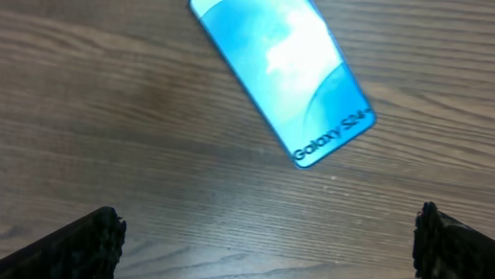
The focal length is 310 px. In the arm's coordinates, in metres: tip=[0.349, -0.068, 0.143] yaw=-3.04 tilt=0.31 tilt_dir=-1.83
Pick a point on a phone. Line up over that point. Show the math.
Phone: pixel (253, 7)
Where the gripper would land: (248, 123)
Offset right in the image: about 0.003 m
Offset up in the image: about 0.087 m
Image right, in the arm's axes = (cos(yaw), sin(yaw)) = (cos(-3.04), sin(-3.04)) = (-0.995, -0.101)
Image up, in the arm's axes = (-sin(yaw), cos(yaw)) = (0.101, -0.995)
Move = offset right * image right + offset up * image up = 0.003 * (-0.995, -0.101) + 0.087 * (0.101, -0.995) = (0.006, -0.087) m
New position = tip + move = (0.349, -0.068) + (0.006, -0.087) = (0.355, -0.155) m
Distance to move = sqrt(0.006^2 + (-0.087)^2) = 0.087 m
Lined up to begin with (within 0.02 m)? 0.087 >= 0.02, so no
